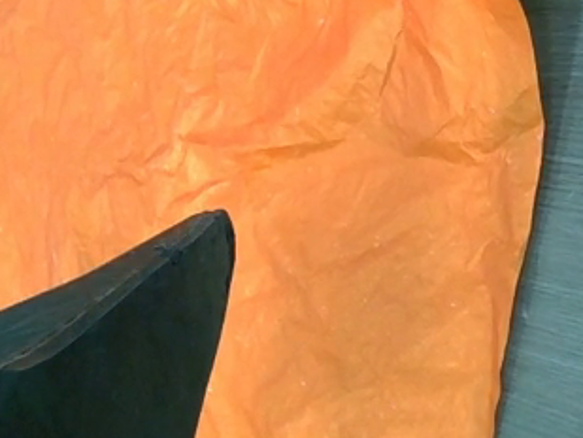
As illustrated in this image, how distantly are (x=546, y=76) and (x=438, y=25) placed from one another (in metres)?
0.05

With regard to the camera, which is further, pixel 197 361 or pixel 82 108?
pixel 82 108

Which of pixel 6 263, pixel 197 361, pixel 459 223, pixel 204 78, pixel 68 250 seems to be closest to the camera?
pixel 197 361

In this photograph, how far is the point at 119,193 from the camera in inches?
21.77

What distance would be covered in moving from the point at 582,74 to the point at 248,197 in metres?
0.21

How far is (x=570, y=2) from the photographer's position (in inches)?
12.70

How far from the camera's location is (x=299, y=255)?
1.441ft

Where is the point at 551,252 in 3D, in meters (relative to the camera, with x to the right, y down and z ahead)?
(0.109, 0.014, 0.331)

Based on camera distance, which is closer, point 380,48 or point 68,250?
point 380,48

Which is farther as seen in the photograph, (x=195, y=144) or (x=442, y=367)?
(x=195, y=144)

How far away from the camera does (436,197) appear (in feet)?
1.22

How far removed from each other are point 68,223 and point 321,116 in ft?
0.79

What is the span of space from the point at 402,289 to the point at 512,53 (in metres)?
0.13

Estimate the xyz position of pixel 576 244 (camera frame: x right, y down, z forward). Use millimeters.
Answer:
(117, 11, 323)

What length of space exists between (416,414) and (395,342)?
3.4 cm

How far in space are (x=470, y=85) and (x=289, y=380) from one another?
7.65 inches

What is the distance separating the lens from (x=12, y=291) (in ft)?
2.15

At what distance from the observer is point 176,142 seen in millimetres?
513

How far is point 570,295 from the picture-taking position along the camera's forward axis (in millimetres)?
326

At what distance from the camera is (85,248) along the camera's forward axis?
1.886 ft

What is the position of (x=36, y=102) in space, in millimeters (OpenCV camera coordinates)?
(-180, -86, 637)

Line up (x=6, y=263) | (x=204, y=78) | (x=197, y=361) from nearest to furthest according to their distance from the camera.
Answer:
(x=197, y=361), (x=204, y=78), (x=6, y=263)

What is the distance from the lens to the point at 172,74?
518 mm
